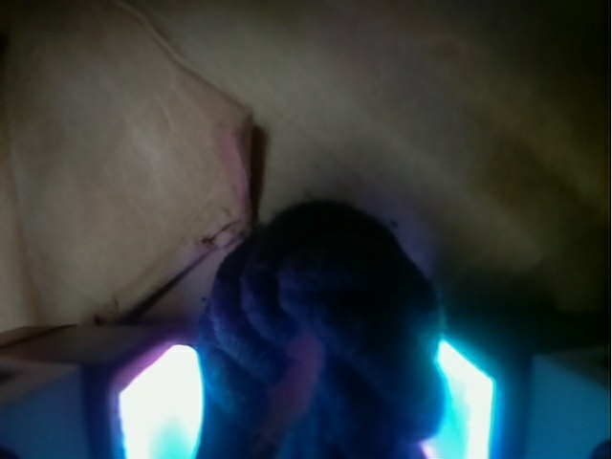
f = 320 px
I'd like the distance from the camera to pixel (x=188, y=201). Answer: about 66 millimetres
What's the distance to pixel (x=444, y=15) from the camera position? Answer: about 52 millimetres
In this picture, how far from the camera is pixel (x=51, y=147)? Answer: about 63 millimetres
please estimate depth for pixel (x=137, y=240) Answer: about 67 millimetres
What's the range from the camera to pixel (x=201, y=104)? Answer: about 62 millimetres
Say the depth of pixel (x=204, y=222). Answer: about 66 millimetres
